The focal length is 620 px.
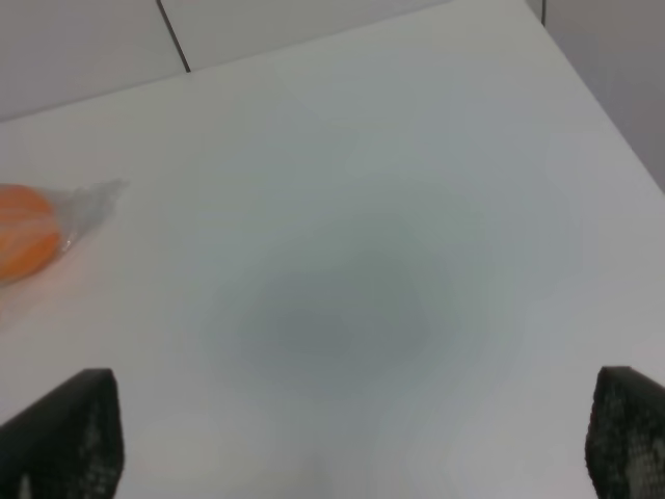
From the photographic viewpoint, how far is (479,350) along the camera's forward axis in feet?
1.268

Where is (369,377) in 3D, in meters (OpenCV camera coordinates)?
(0.024, 0.077, 0.390)

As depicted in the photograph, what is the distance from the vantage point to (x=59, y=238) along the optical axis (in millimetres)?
502

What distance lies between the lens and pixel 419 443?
1.172ft

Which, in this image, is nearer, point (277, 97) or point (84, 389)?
point (84, 389)

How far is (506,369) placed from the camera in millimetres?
375

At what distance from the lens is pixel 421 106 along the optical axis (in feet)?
1.797

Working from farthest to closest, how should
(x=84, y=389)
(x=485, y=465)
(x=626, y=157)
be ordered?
(x=626, y=157)
(x=485, y=465)
(x=84, y=389)

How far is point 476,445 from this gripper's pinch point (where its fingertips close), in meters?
0.254

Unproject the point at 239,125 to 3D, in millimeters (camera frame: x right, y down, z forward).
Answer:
(-84, -119, 582)

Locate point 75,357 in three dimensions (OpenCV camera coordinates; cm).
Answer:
(-18.1, 7.3, 44.8)

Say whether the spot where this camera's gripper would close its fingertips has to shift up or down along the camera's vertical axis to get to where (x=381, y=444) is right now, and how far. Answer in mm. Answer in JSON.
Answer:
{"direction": "down", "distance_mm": 79}

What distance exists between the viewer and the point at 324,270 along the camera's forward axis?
17.79 inches

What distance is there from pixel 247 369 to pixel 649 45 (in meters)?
0.426

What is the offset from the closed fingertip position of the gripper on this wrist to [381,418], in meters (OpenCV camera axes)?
(0.026, 0.067, 0.251)

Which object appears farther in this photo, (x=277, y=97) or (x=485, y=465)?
(x=277, y=97)

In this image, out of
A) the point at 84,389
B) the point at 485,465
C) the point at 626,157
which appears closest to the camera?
the point at 84,389

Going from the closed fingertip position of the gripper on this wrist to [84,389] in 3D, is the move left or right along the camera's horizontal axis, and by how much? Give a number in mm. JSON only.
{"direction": "left", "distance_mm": 46}

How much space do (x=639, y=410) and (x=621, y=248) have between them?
1.130ft

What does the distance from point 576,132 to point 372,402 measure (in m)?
0.272

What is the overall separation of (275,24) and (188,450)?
0.426 m

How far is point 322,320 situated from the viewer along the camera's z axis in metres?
0.424

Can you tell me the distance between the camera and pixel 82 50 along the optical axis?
0.617m

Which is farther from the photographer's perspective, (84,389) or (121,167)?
(121,167)

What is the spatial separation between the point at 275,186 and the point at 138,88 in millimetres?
235

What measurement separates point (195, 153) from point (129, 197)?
2.78 inches

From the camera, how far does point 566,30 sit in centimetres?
61.8
